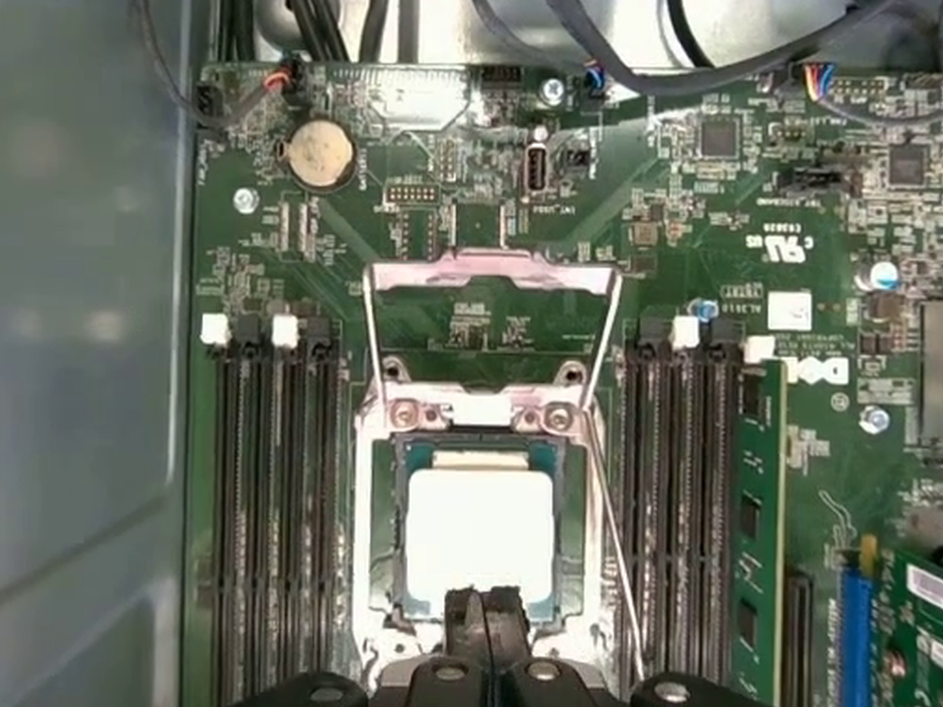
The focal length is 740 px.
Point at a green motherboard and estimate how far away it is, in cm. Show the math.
Pixel: (720, 263)
Edge pixels: (191, 385), (927, 417)
Size in the image = √((927 - 191)² + (417 - 385)²) = 737 px
Actual size ≈ 22.6 cm
Depth = focal length · actual size / size in the image = 740 · 22.6 / 737 = 22.7 cm
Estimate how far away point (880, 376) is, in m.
0.225
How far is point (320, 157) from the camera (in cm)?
22.4
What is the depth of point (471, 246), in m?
0.225
